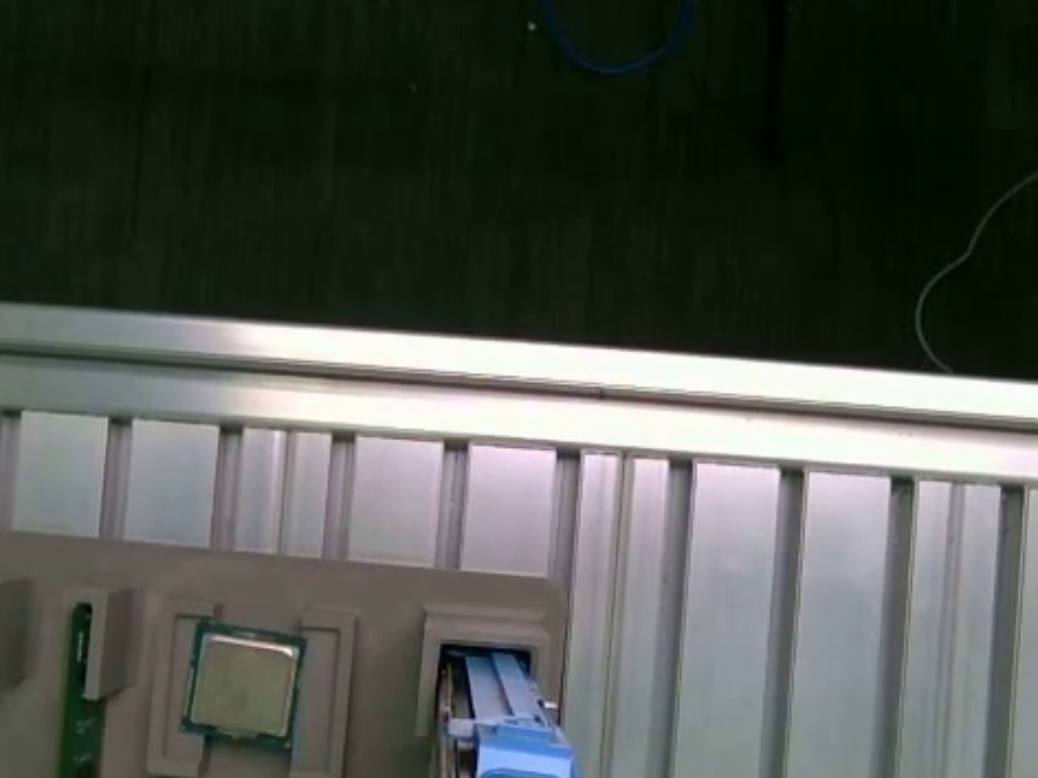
Q: I'm curious how wide the square chip is.
A: 0.019 m
B: 0.010 m
C: 0.035 m
A: C: 0.035 m
